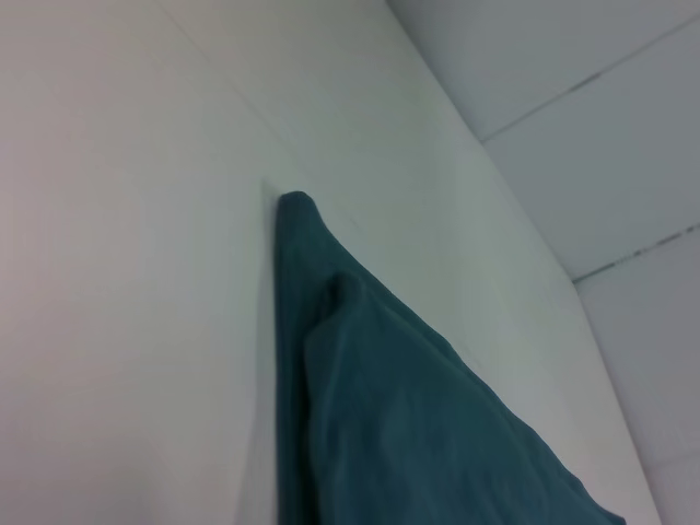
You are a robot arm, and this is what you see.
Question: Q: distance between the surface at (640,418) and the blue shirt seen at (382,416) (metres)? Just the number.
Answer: 0.892

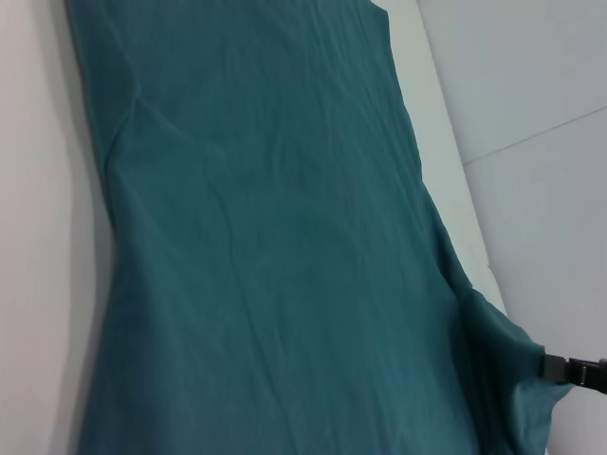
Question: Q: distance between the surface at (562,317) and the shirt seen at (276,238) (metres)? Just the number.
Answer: 0.615

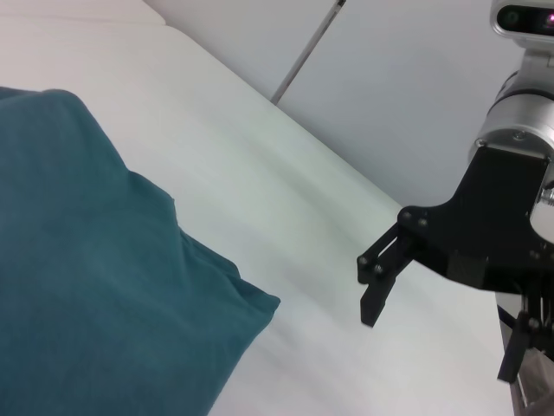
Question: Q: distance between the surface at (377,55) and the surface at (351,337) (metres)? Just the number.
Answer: 0.410

